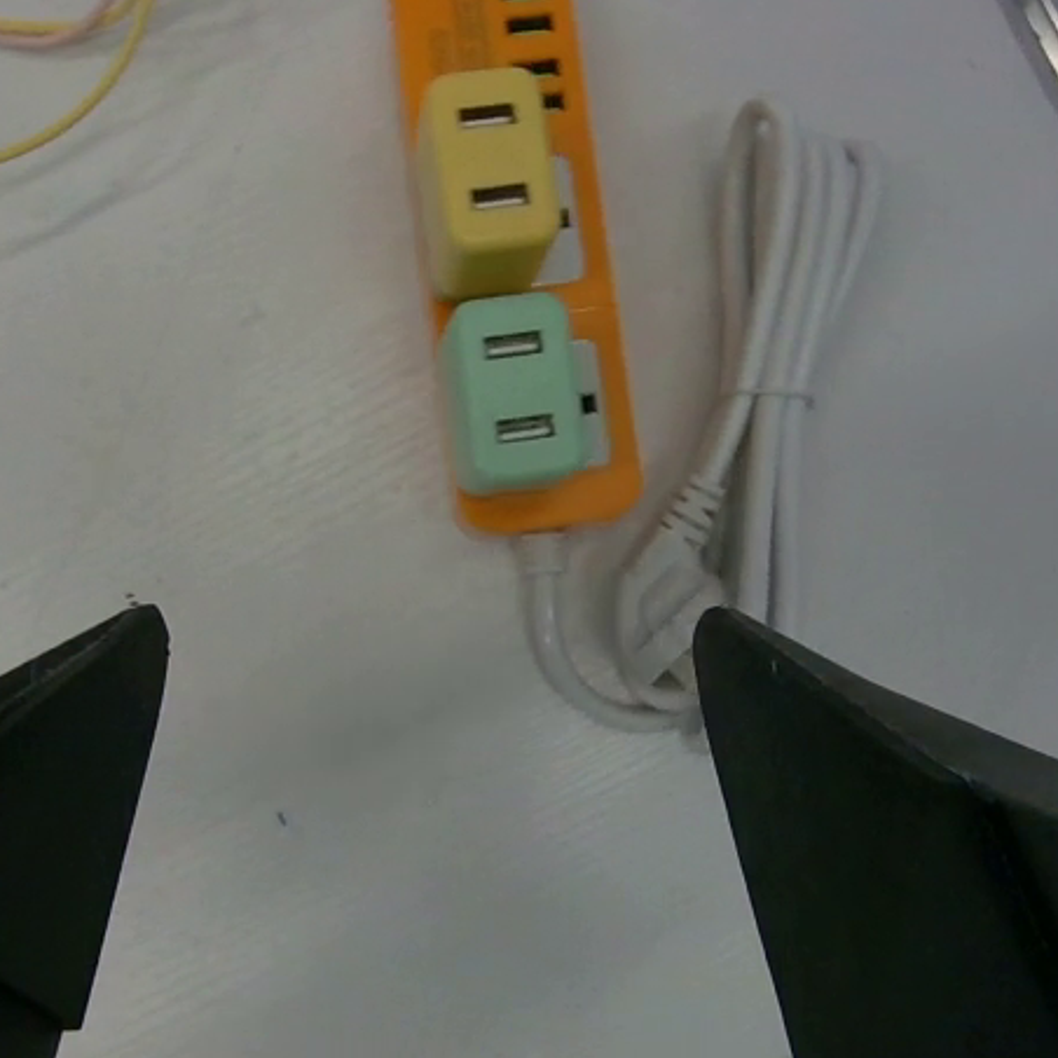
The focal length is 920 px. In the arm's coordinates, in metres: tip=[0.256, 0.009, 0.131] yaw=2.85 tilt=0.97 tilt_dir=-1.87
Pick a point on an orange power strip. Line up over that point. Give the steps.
Orange power strip: pixel (443, 5)
Spot straight below the gripper: (431, 621)
Offset right in the image ≈ 0.003 m
Offset up in the image ≈ 0.161 m
Image right, in the arm's axes = (cos(yaw), sin(yaw)) = (cos(2.85), sin(2.85)) = (-0.958, 0.287)
Image up, in the arm's axes = (-sin(yaw), cos(yaw)) = (-0.287, -0.958)
Move = offset right * image right + offset up * image up = 0.003 * (-0.958, 0.287) + 0.161 * (-0.287, -0.958) = (-0.049, -0.153) m
New position = tip + move = (0.256, 0.009) + (-0.049, -0.153) = (0.207, -0.144) m
Length of the move = sqrt((-0.049)^2 + (-0.153)^2) = 0.161 m
Already lined up (within 0.02 m)? 0.161 >= 0.02, so no
